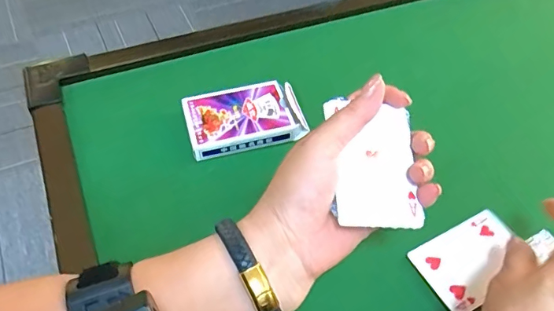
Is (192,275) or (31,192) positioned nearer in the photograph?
(192,275)

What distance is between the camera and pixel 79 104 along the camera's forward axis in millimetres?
434

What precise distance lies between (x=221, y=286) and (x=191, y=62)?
27.4 centimetres

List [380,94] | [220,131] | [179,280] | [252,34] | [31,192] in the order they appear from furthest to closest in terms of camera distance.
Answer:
[31,192] → [252,34] → [220,131] → [380,94] → [179,280]

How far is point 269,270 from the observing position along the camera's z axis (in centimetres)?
28.4

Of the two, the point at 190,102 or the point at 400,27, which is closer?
the point at 190,102

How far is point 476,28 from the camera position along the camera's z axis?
547 millimetres

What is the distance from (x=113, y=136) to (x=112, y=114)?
0.083 feet

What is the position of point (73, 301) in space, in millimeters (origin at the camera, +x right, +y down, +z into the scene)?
(-111, 80, 258)

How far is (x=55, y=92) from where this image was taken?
1.455 ft

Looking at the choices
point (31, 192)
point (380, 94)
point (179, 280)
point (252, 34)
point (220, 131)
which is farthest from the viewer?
point (31, 192)

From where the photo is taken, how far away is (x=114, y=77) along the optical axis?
1.502ft

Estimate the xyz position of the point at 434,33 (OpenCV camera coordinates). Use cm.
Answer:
(17.6, -13.6, 52.7)

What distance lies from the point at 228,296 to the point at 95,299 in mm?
73

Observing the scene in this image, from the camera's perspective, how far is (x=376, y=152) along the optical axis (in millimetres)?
321

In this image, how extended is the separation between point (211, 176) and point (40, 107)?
16.7 centimetres

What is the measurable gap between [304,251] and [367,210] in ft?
0.158

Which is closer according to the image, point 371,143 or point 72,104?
point 371,143

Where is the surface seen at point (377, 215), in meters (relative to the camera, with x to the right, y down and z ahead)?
(0.064, 0.038, 0.300)

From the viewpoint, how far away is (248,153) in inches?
16.21

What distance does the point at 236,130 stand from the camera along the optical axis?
0.406m

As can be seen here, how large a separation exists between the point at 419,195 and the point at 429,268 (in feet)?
0.251

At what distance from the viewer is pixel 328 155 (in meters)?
0.289
